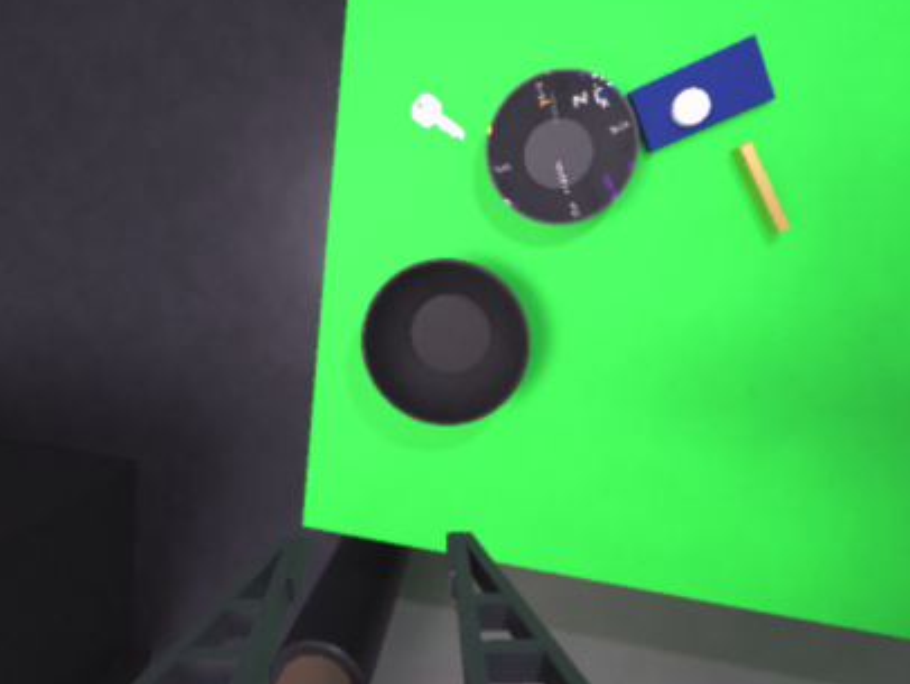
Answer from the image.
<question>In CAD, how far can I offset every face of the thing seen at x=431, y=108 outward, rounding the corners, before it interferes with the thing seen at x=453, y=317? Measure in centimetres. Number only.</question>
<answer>9</answer>
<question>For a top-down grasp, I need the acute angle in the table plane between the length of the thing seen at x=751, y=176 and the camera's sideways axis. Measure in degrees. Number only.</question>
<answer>62</answer>
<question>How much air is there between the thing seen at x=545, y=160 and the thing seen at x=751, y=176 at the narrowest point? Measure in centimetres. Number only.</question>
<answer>7</answer>
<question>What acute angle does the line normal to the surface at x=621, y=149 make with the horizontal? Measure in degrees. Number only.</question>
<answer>43</answer>
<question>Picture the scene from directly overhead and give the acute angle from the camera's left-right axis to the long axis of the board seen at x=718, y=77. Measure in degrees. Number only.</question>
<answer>23</answer>
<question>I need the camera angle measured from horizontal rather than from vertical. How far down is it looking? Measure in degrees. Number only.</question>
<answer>78</answer>
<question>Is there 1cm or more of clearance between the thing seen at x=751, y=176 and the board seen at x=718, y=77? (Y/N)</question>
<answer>Y</answer>
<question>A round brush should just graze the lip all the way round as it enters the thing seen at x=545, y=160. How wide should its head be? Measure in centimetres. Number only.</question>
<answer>10</answer>
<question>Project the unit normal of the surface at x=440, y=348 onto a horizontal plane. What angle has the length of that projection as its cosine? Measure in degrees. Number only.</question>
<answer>90</answer>
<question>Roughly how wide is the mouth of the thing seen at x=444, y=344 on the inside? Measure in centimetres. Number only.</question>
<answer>11</answer>
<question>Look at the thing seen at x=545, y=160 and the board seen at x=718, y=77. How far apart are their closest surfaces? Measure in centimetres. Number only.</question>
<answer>2</answer>
